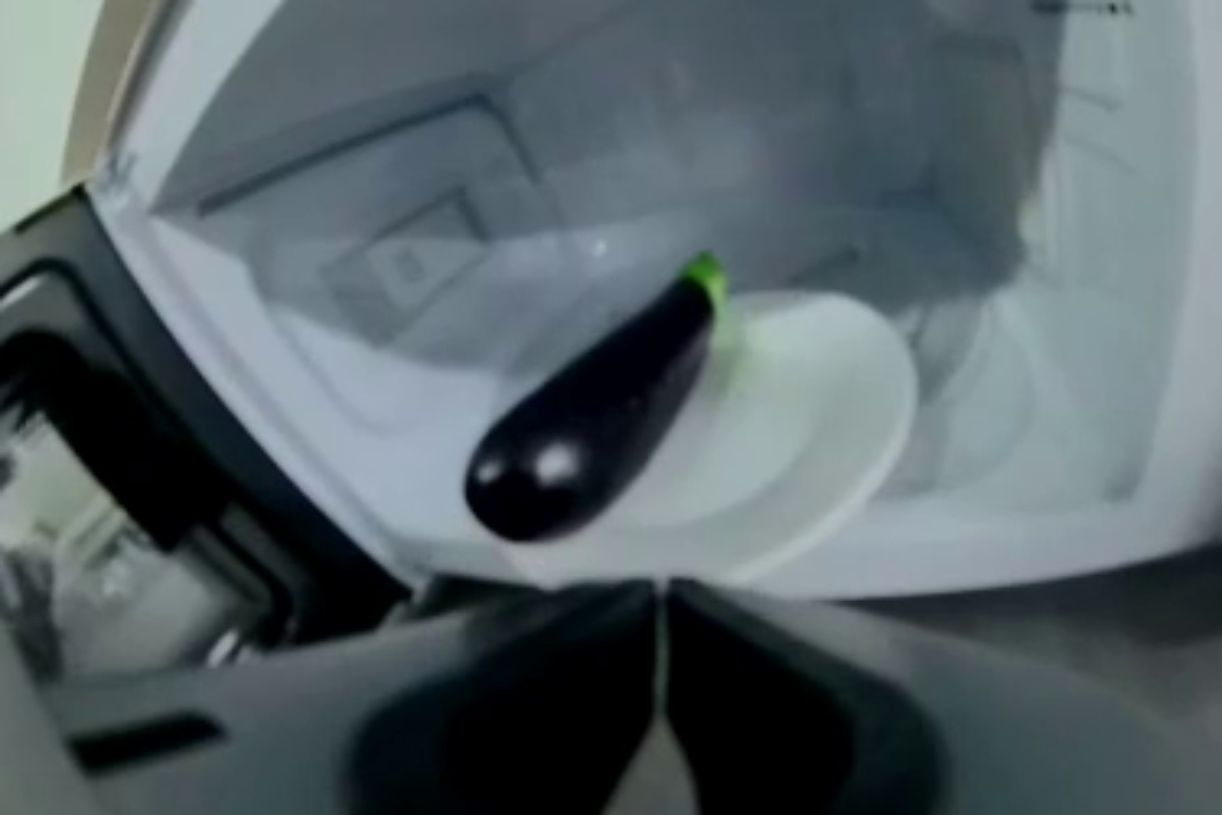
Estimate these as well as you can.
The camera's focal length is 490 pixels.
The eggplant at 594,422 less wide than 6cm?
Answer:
yes
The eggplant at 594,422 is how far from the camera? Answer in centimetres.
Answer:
That's 14cm.
